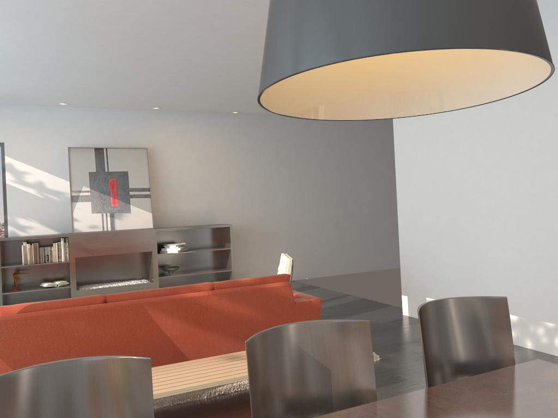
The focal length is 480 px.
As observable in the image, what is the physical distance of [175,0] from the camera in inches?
158

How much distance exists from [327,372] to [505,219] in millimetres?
3484

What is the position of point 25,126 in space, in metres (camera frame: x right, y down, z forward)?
(-3.86, -1.19, 7.36)

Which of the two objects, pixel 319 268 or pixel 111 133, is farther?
pixel 319 268

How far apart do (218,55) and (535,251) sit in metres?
3.82

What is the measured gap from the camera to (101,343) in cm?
323

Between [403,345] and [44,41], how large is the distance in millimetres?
4616

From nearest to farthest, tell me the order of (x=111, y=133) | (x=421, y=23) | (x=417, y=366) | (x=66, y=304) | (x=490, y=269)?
(x=421, y=23), (x=66, y=304), (x=417, y=366), (x=490, y=269), (x=111, y=133)

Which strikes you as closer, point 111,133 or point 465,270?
point 465,270

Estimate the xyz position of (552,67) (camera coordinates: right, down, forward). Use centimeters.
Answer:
(48, -24, 84)

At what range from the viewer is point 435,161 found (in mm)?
5367

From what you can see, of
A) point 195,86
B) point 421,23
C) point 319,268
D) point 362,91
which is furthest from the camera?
point 319,268

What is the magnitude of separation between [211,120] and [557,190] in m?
5.93

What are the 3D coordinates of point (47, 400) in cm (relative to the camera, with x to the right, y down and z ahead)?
(-66, 56, 137)

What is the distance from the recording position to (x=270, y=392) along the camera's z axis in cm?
161

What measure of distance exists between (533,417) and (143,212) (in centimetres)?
697

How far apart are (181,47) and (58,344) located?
3.30 meters

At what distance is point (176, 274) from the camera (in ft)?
25.6

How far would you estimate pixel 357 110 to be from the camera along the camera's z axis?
4.14 feet

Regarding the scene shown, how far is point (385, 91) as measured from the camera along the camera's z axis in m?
1.25

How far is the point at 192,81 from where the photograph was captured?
21.3 feet

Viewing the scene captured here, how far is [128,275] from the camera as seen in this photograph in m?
7.30

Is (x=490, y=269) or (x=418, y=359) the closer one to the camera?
(x=418, y=359)
